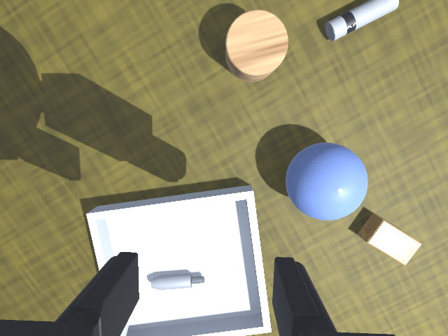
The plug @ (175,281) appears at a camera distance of 241mm.
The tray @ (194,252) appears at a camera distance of 248mm.
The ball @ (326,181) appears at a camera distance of 185mm.
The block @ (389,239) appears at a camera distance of 231mm.
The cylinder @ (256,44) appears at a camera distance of 190mm.
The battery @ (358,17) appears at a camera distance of 207mm.
